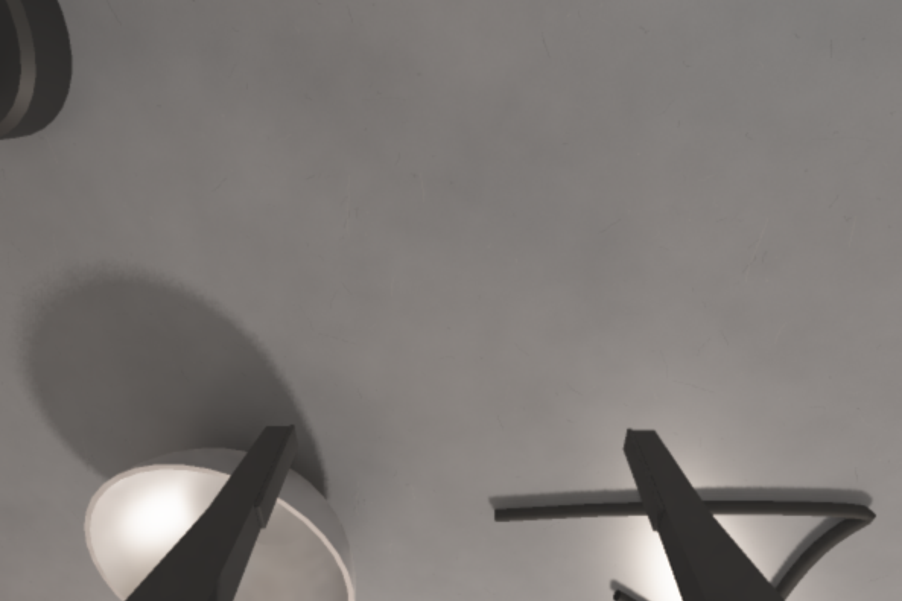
How far left or right should I steer the arm to line up with the bowl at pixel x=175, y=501? -> 16.8 centimeters to the left
How far left or right should I steer the arm to line up with the spot at pixel x=887, y=312? -> 17.2 centimeters to the right
How far left or right should I steer the arm to line up with the spot at pixel x=377, y=218? -> 3.7 centimeters to the left
How far left or right should I steer the arm to line up with the spot at pixel x=104, y=137? -> 15.6 centimeters to the left
For alignment with the bowl, how much vertical motion in the tool frame does the gripper need? -> 13.5 centimeters down
Tell me how much farther the gripper must advance to line up with the bowl. -> 9.5 centimeters
Compute the distance along the gripper's forward axis from the finger tips to the spot at pixel x=887, y=312. -> 6.6 centimeters
